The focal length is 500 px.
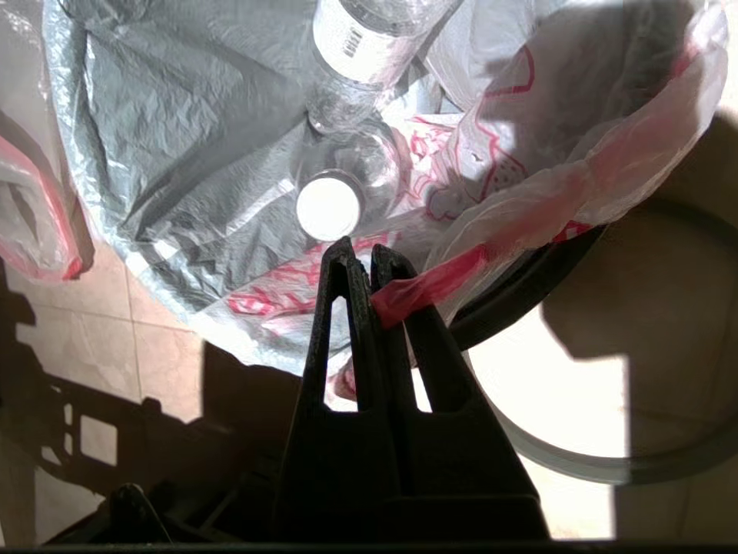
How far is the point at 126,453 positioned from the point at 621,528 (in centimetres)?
60.5

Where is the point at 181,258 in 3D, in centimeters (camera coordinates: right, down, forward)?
(-9.7, -1.0, 24.7)

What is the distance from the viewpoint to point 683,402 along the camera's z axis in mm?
442

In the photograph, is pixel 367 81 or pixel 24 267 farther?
pixel 24 267

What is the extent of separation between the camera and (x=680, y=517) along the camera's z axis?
0.465 m

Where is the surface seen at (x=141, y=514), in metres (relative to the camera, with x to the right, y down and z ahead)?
(-0.176, 0.184, 0.367)

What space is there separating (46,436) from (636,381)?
0.782 meters

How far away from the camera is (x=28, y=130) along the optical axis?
55.5cm

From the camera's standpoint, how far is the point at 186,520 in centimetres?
43.8

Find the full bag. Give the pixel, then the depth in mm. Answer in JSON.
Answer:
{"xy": [204, 155], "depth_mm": 276}

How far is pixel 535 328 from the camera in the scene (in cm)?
47.0

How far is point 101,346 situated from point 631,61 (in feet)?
2.198

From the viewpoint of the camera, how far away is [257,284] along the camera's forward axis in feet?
0.818

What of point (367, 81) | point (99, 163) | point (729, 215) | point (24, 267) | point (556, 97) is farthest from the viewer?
point (24, 267)

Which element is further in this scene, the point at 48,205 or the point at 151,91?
the point at 48,205

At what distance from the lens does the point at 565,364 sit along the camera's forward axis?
0.468 meters

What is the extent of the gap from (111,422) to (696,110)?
0.728m

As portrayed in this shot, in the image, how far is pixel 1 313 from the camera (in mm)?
685
